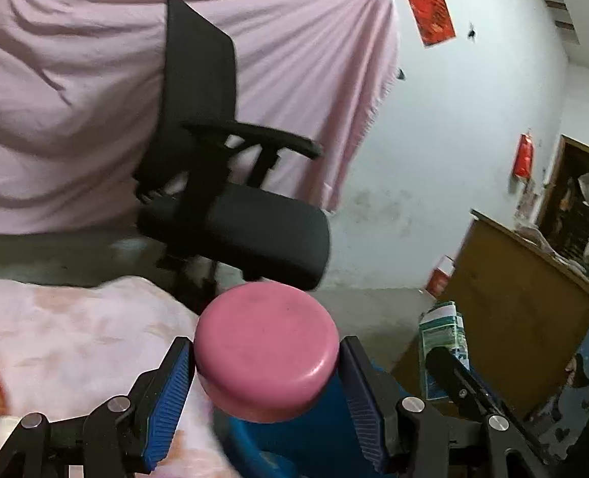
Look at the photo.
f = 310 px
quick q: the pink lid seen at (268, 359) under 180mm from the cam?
Yep

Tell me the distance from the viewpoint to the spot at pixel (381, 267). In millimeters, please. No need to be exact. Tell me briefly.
Close to 1779mm.

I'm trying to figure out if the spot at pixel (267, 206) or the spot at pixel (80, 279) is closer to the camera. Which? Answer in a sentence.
The spot at pixel (267, 206) is nearer the lens.

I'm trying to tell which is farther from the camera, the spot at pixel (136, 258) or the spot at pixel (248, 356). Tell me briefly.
The spot at pixel (136, 258), by depth.

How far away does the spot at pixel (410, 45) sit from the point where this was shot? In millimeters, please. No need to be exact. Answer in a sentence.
It's 1203mm away.

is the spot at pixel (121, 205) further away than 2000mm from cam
Nope

